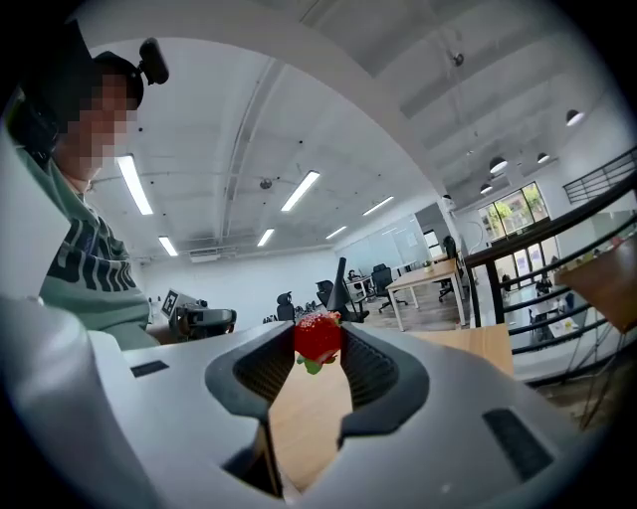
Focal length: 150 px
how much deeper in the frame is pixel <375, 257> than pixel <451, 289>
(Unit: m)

Roughly 3.37m.

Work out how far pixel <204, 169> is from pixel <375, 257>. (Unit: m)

Roughly 5.79m.

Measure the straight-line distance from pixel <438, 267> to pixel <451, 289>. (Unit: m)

Roughly 0.93m.

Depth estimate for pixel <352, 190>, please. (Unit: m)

Roughly 4.77m.

